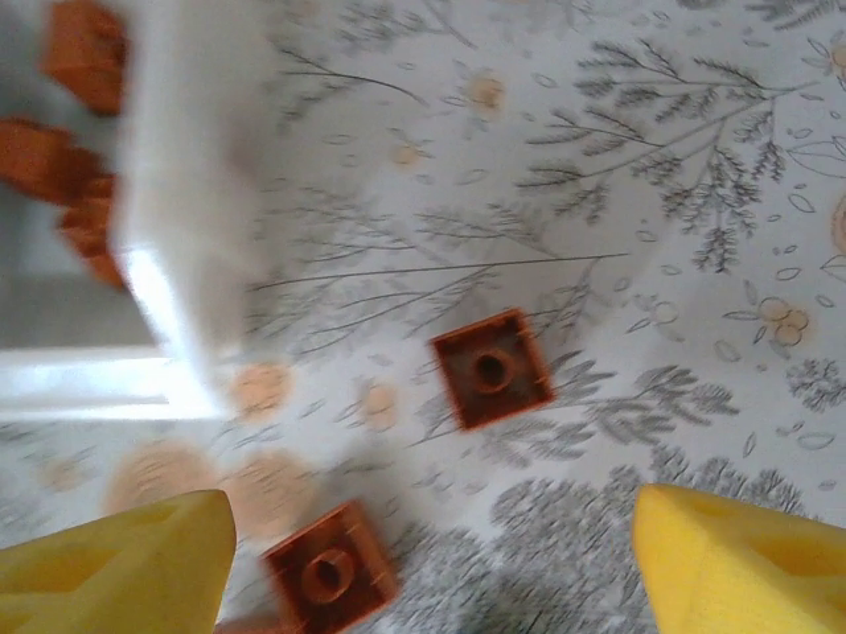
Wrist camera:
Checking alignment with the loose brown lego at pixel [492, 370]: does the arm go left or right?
Right

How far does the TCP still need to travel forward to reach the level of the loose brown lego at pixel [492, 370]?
72 millimeters

